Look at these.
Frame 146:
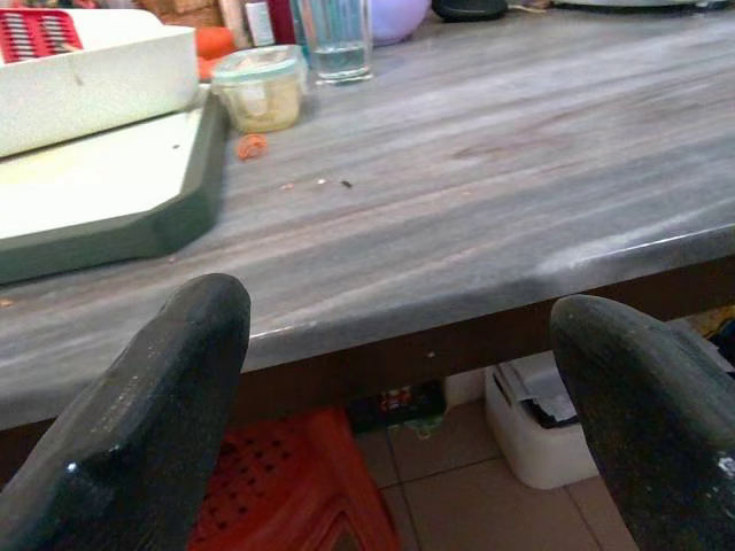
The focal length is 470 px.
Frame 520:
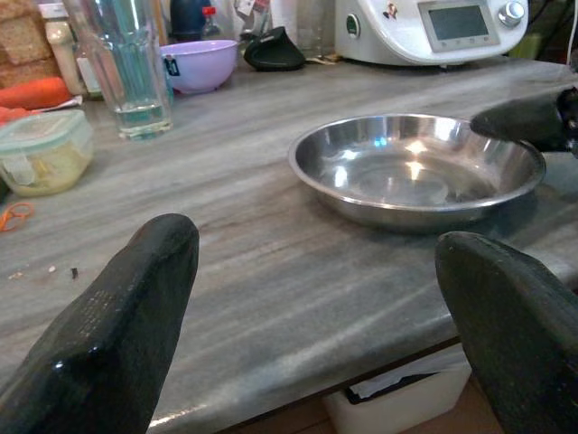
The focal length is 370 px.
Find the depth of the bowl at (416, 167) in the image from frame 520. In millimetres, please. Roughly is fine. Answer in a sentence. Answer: It's 261 mm away.
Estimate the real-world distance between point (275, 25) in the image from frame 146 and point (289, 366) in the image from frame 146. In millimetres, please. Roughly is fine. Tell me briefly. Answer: About 560 mm apart.
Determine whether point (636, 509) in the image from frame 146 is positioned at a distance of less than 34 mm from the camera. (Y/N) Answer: N
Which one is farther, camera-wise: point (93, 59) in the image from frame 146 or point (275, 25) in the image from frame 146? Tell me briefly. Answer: point (275, 25) in the image from frame 146
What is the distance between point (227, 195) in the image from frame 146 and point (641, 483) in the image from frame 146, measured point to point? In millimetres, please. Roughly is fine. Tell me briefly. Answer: Looks like 219 mm.
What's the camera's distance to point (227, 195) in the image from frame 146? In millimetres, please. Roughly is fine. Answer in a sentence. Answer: It's roughly 241 mm from the lens.
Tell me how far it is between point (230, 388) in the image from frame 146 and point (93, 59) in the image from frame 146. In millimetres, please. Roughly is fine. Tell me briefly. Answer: Straight line: 282 mm.
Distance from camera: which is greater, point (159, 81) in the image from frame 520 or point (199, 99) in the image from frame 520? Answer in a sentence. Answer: The farther one is point (199, 99) in the image from frame 520.
